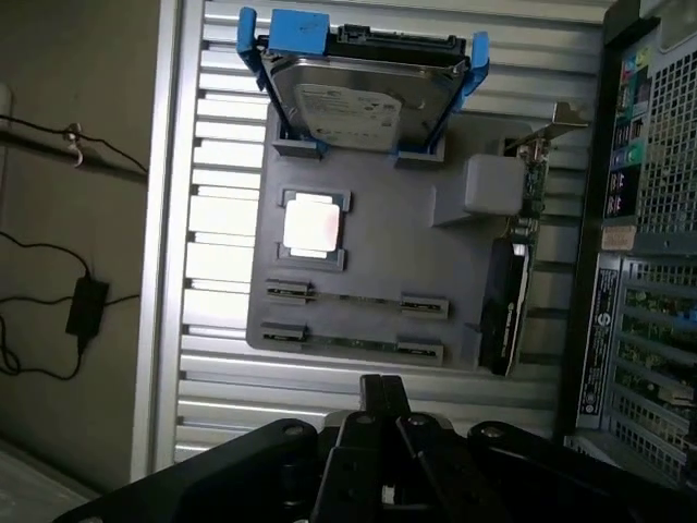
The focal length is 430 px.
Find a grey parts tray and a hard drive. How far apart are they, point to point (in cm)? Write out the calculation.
Grey parts tray: at (340, 304), depth ~ 35.4 cm
Hard drive: at (346, 86), depth ~ 22.4 cm
Offset across the image ~ 12.5 cm
Depth offset = 35.4 - 22.4 = 13.0 cm
Straight-line distance = sqrt(offset across the image**2 + depth offset**2) = sqrt(12.5**2 + 13.0**2) = 18.0 cm
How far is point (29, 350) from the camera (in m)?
1.240
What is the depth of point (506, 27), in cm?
34.9
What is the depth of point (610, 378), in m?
0.336
